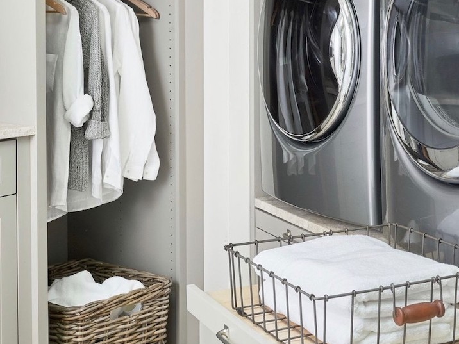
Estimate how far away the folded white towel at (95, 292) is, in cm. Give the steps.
Endpoints: (49, 302), (134, 279)
Real size ≈ 31.8 cm
Apparent size = √((134 − 49)² + (302 − 279)²) = 88 px
Focal length ≈ 720 px
Distance from the camera = focal length × real size ÷ apparent size = 720 × 31.8 ÷ 88 = 260.2 cm
